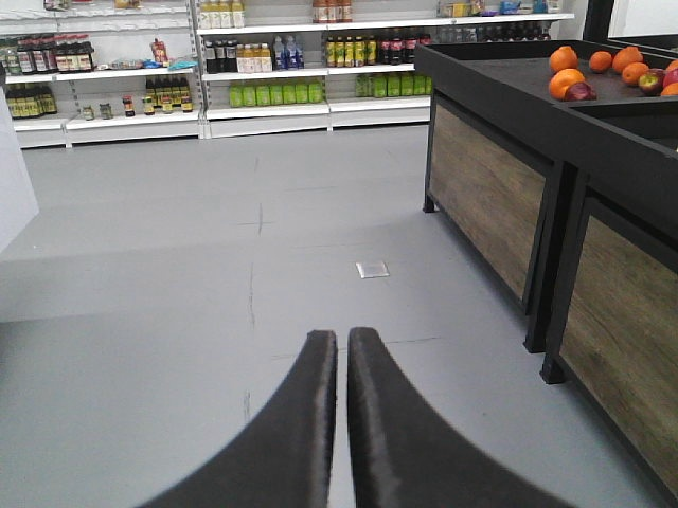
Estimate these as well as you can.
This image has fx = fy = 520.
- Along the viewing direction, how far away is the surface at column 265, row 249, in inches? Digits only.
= 88.8
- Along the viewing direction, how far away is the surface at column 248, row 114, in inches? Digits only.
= 152.0
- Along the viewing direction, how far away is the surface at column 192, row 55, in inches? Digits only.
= 158.3
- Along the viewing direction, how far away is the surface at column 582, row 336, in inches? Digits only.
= 49.3
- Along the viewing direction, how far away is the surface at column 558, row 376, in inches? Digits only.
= 56.2
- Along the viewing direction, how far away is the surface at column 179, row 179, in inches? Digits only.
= 121.5
